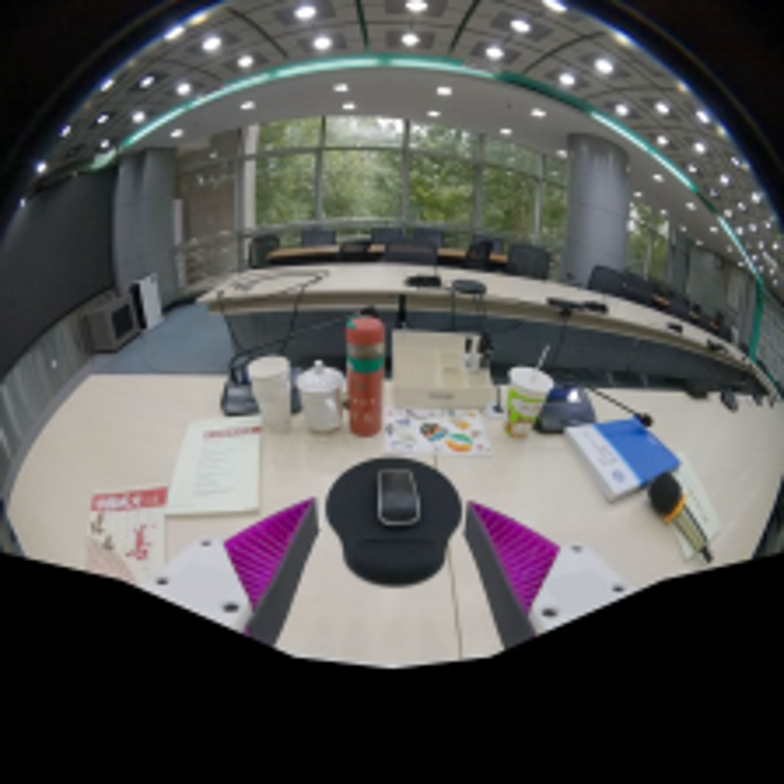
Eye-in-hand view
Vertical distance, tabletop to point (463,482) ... 0 inches
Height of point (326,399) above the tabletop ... 4 inches
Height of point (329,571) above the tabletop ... 0 inches
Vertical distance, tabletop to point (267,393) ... 4 inches
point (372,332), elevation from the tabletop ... 8 inches
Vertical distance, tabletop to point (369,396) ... 4 inches
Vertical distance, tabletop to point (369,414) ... 2 inches
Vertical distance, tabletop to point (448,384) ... 2 inches
